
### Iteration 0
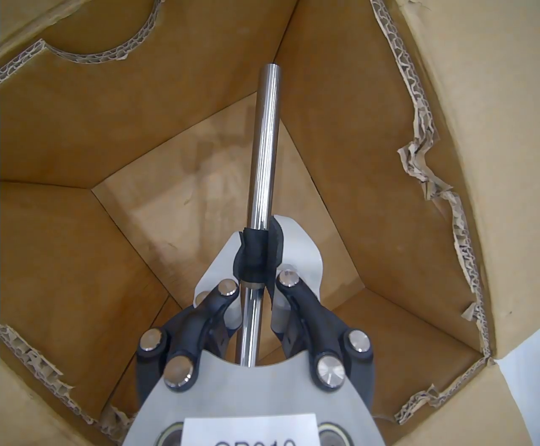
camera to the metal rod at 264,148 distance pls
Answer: 11.9cm
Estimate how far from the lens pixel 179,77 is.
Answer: 14.2cm
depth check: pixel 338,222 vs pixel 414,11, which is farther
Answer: Pixel 338,222
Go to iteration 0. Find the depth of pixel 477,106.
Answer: 10.8cm

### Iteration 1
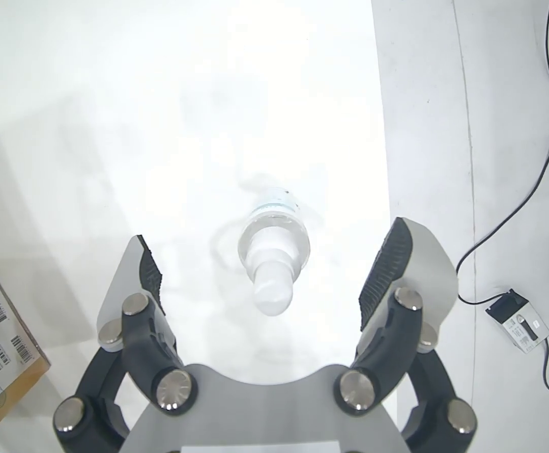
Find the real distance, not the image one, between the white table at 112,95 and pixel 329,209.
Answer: 20.6cm
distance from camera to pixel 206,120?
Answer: 19.6cm
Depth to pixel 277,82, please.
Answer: 18.6cm

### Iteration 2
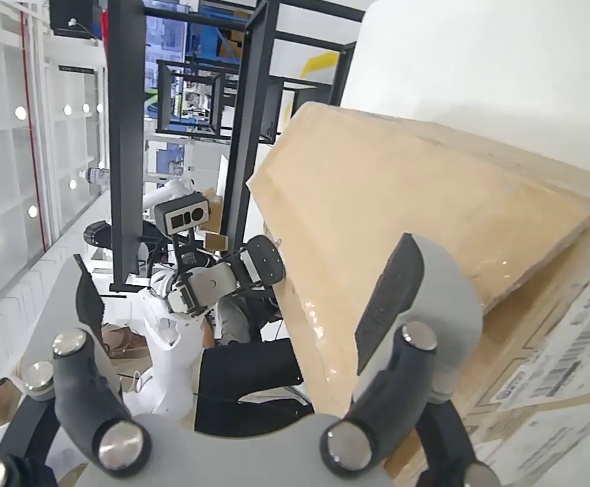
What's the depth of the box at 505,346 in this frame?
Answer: 13.0cm
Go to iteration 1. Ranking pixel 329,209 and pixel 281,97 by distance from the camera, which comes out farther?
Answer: Pixel 329,209
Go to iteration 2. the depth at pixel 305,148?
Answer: 28.4cm
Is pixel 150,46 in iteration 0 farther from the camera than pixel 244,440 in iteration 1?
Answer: Yes
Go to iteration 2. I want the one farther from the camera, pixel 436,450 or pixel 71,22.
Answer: Pixel 71,22
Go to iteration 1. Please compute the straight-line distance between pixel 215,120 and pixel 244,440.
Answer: 19.8cm
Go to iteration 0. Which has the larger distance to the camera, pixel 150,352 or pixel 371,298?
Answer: Pixel 371,298
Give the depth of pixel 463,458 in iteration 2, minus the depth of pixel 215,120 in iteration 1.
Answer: -11.9cm
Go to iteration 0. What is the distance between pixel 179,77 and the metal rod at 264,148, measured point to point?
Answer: 8.8cm
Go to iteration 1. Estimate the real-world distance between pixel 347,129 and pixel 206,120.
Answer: 11.7cm
